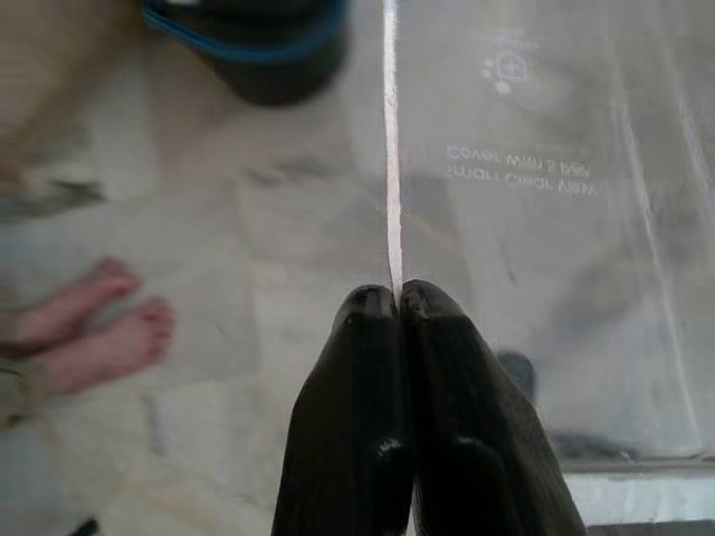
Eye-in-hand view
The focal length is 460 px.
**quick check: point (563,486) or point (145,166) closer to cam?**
point (563,486)

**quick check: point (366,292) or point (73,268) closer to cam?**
point (366,292)

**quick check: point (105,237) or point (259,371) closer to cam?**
point (259,371)

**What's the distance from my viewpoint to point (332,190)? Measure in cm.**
72.7

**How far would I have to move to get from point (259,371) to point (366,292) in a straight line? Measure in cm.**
63.5

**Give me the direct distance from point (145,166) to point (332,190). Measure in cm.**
35.8

